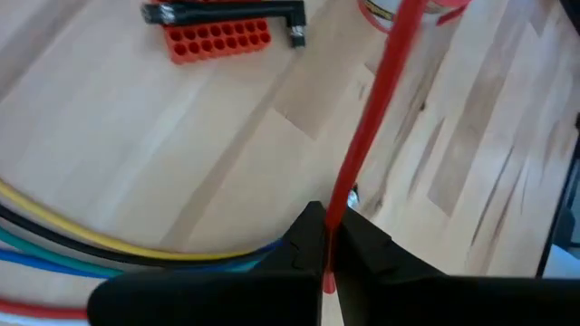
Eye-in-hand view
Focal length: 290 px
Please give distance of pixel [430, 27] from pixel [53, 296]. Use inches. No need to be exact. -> approximately 14in
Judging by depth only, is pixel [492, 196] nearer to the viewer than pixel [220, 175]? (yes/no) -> no
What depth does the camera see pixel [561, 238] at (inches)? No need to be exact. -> approximately 16in
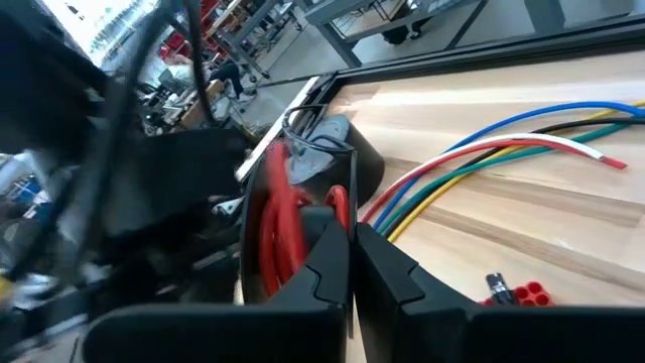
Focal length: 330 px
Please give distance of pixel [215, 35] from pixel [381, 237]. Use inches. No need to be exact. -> approximately 203in
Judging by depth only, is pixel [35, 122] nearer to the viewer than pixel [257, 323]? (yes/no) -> no
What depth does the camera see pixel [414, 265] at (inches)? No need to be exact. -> approximately 3in
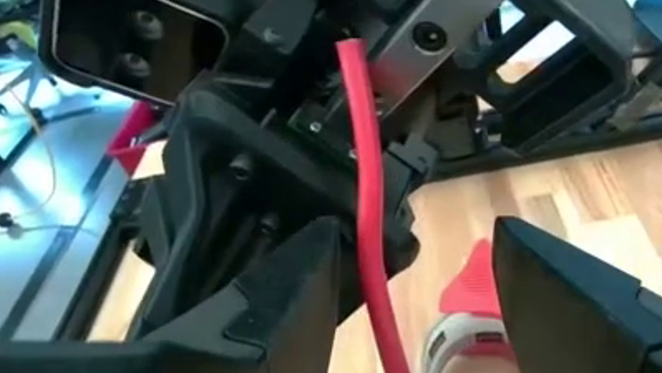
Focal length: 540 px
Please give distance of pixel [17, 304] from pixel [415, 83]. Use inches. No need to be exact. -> approximately 84in
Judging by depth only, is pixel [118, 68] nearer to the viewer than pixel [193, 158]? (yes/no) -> no
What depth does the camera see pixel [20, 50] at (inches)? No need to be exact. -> approximately 118in
